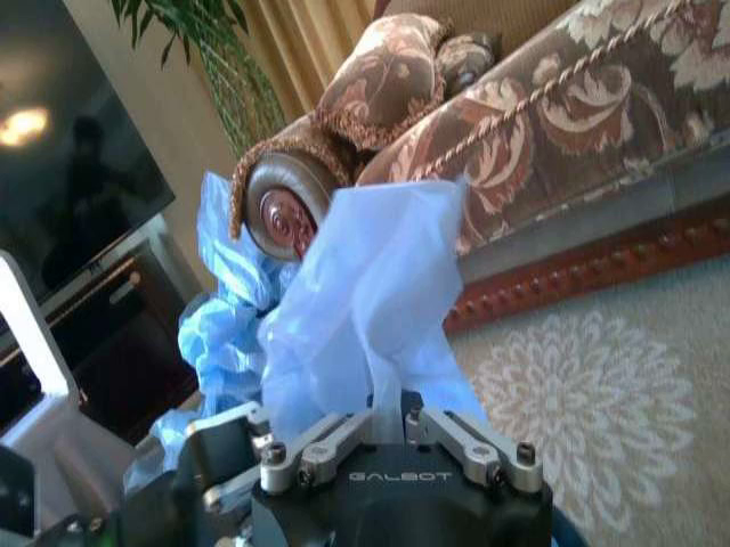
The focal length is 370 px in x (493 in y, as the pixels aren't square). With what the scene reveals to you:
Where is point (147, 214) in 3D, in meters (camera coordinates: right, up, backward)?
(-1.231, 0.275, -2.048)

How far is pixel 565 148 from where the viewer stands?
2.089 feet

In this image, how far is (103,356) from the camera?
1.83 metres

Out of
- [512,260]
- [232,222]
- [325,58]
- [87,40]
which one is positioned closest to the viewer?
[512,260]

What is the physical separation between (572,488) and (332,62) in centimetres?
243.0

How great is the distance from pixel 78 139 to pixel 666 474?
2.41 meters

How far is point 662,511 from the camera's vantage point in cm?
54.2

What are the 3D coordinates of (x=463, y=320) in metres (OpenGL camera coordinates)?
(0.239, -0.076, -0.935)

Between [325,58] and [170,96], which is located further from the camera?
[325,58]

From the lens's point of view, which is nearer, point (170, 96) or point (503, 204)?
point (503, 204)

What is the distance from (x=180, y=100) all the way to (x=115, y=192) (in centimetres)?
62.6

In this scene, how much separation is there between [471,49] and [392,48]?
1.268 ft

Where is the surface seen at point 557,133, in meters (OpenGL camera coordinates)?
(0.325, 0.190, -0.636)

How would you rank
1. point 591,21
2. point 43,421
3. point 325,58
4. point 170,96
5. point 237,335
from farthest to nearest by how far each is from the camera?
point 325,58 → point 170,96 → point 43,421 → point 237,335 → point 591,21

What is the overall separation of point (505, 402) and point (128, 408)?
1914mm

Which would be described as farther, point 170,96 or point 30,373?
point 170,96

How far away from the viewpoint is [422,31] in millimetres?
1230

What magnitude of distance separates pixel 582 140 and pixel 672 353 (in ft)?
1.17

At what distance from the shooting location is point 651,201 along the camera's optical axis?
2.260 ft

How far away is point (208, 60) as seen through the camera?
5.911 ft

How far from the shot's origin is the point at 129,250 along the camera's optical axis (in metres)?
1.99

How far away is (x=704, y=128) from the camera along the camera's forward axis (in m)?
0.55

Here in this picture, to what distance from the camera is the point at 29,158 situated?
1705mm
